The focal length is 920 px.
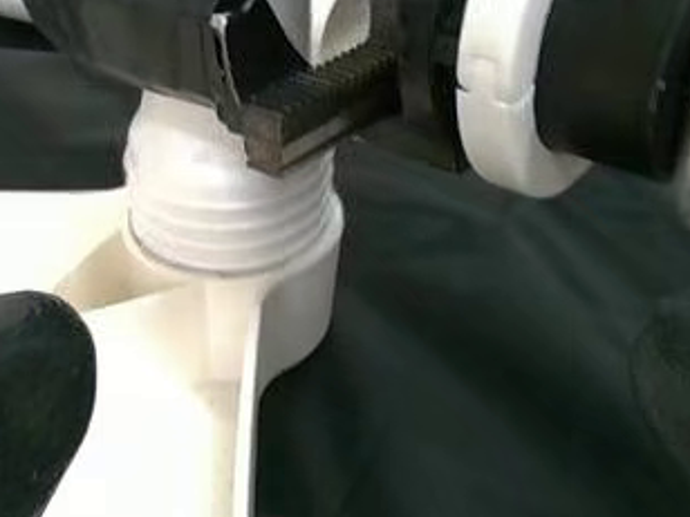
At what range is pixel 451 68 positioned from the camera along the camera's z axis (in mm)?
152

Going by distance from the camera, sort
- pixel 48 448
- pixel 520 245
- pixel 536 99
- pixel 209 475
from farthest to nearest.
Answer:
pixel 520 245
pixel 209 475
pixel 536 99
pixel 48 448

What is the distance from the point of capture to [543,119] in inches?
5.78

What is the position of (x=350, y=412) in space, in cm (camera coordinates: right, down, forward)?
(0.1, 3.7, 21.7)

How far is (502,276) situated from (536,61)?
0.121 m

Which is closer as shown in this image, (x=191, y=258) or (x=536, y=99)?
(x=536, y=99)

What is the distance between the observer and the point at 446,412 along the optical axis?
0.719ft

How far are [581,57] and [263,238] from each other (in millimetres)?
83

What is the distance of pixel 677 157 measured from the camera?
5.59 inches

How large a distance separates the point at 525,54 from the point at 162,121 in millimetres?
80

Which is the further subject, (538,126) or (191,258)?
(191,258)

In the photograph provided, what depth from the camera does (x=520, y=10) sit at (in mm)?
138

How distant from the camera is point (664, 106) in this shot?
0.441 ft

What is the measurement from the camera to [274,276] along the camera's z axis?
0.663ft

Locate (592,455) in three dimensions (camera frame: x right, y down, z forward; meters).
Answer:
(0.057, 0.045, 0.212)

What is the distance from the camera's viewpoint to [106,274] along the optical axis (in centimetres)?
22.1

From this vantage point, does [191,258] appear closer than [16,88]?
Yes

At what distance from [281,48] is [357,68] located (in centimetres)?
1.4

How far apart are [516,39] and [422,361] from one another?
11.0 cm

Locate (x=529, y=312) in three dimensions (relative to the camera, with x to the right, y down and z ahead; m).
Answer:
(0.049, 0.014, 0.247)

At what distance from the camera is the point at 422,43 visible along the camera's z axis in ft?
0.507

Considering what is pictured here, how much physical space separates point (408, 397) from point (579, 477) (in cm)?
4.3

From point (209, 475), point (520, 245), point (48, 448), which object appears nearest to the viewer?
point (48, 448)
